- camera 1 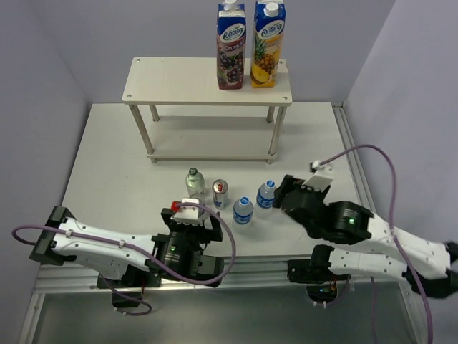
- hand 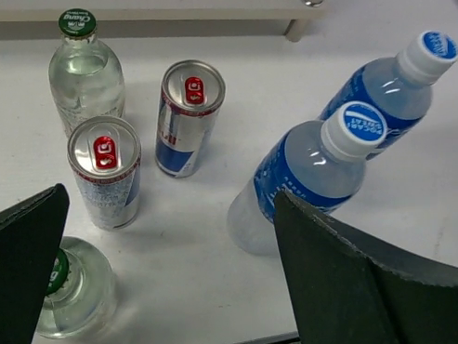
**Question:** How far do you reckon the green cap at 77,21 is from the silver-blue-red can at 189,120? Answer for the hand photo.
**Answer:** 4.4 inches

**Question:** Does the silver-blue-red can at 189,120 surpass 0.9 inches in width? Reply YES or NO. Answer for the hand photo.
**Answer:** YES

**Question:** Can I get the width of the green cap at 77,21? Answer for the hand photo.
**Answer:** 1.0 inches

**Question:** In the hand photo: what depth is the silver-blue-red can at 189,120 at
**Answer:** 11.6 inches

